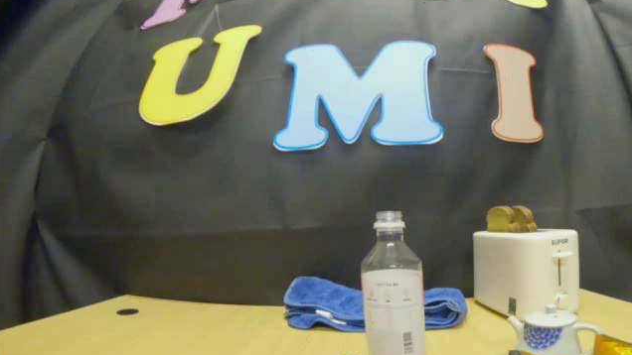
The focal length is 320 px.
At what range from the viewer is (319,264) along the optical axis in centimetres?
61.9

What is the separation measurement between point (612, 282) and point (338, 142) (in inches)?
28.47

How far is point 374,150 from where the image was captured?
0.65 metres

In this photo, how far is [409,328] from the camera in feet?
0.81

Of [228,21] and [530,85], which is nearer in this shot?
[530,85]

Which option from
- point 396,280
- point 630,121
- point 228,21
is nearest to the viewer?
point 396,280

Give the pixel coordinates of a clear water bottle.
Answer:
(394,305)

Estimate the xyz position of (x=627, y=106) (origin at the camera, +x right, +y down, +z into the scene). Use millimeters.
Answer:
(743, -259, 497)

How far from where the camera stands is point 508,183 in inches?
23.01

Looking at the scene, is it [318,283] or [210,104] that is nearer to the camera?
[318,283]

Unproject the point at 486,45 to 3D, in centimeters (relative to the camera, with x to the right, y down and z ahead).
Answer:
(40.0, -41.7, 68.2)

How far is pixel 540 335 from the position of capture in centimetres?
21.6

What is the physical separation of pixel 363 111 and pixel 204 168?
38.4 cm

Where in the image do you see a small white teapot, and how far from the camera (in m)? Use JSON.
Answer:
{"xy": [549, 333], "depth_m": 0.209}

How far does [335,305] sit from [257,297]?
19.4 centimetres

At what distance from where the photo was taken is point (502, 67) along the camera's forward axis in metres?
0.65

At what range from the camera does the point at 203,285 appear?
2.187 ft

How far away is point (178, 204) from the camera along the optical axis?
707 millimetres

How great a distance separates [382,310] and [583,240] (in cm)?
55.6
